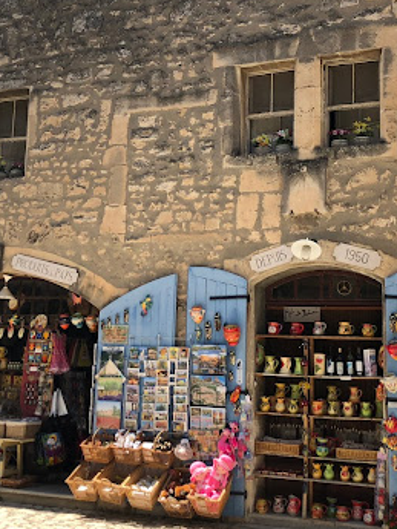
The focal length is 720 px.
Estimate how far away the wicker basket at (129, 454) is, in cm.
641.8
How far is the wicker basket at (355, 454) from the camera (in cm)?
605.1
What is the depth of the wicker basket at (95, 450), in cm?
655.9
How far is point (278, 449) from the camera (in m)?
6.26
